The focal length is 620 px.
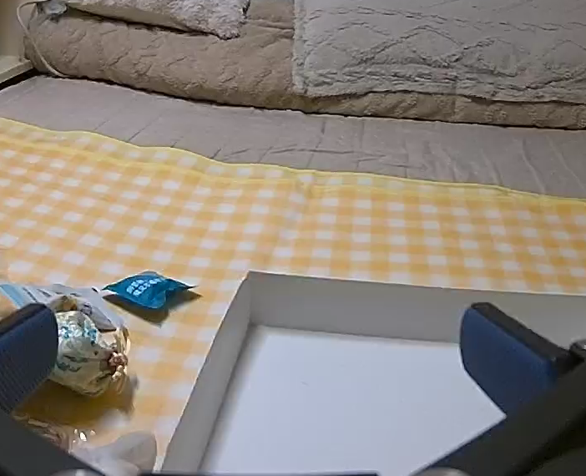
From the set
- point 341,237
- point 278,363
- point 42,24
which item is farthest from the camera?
point 42,24

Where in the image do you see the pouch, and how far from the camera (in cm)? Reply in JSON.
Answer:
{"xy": [84, 356], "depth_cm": 37.8}

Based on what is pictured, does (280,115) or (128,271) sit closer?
(128,271)

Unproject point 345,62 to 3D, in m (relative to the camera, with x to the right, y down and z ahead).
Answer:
(0.092, -0.301, 1.036)

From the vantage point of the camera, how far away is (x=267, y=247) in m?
0.64

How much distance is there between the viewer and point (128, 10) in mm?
1067

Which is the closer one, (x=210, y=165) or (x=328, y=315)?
(x=328, y=315)

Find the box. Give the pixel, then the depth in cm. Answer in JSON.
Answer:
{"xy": [368, 410], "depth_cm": 41.8}

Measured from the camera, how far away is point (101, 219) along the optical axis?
0.65 m

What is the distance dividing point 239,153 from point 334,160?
134 millimetres

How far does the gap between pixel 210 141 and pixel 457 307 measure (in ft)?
1.72

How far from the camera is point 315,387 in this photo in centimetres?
43.8

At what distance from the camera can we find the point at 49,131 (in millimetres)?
847

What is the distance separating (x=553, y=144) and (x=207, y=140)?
563 millimetres

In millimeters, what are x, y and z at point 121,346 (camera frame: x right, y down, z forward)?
(-120, 79, 423)

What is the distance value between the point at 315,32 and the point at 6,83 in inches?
23.23

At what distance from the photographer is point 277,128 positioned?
96.8 cm

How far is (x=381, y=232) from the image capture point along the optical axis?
666mm

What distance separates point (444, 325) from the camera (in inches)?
19.10
